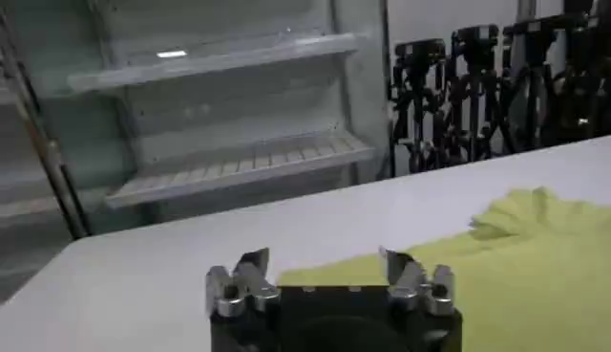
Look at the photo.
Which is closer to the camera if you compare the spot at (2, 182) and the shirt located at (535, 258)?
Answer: The shirt located at (535, 258)
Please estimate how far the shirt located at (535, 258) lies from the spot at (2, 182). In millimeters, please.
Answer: 1693 mm
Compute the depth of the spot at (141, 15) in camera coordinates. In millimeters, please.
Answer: 1185 mm
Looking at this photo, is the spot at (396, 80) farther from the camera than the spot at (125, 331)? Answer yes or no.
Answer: Yes
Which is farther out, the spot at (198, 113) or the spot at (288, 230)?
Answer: The spot at (198, 113)
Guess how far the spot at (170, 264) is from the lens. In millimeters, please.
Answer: 455 mm
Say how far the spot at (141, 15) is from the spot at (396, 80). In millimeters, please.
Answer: 1038 mm
